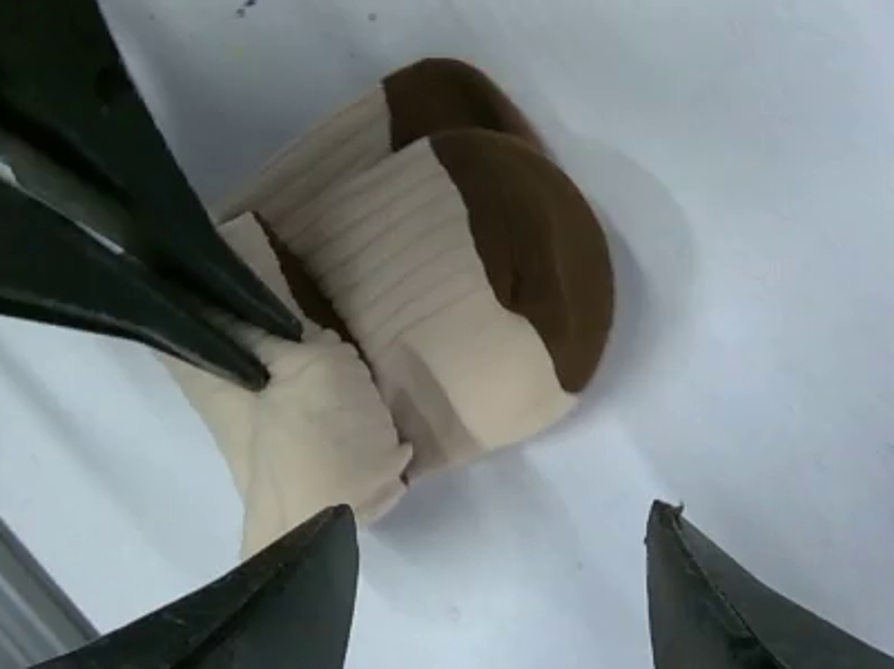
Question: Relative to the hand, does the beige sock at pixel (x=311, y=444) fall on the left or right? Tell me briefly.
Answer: Left, judging by the image.

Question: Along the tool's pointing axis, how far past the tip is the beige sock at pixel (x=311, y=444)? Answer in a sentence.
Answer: That'd be 42 millimetres.

